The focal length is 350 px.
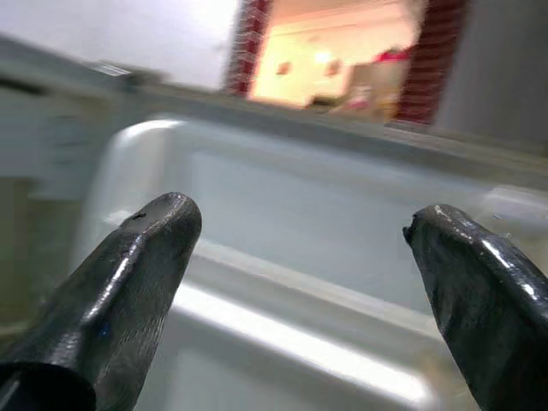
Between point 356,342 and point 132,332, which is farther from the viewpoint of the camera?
point 356,342

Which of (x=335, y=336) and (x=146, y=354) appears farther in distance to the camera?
(x=335, y=336)

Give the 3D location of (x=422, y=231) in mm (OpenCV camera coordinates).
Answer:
(40, 8, 94)

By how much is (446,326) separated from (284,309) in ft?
0.54

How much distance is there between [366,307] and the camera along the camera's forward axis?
0.23m

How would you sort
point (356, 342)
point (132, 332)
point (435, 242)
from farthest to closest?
point (356, 342), point (435, 242), point (132, 332)

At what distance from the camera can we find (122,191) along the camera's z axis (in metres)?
0.30

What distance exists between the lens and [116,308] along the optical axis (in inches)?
2.38

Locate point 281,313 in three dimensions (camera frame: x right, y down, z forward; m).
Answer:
(0.005, 0.076, 0.236)

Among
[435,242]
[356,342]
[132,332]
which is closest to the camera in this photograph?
[132,332]

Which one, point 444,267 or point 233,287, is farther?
point 233,287

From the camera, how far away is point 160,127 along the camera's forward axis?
323 millimetres

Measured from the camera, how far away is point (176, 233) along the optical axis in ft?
0.28

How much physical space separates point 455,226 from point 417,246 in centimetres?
1.7

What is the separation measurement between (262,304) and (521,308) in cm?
19.4

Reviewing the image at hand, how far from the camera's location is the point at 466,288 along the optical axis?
0.247 ft

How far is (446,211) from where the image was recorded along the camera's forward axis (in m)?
0.09

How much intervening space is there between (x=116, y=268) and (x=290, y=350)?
18.2cm

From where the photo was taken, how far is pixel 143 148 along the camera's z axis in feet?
1.01

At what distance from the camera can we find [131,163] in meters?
0.30

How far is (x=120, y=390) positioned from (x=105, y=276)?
0.02 m

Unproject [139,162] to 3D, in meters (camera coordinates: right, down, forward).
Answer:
(-0.120, -0.037, 0.307)
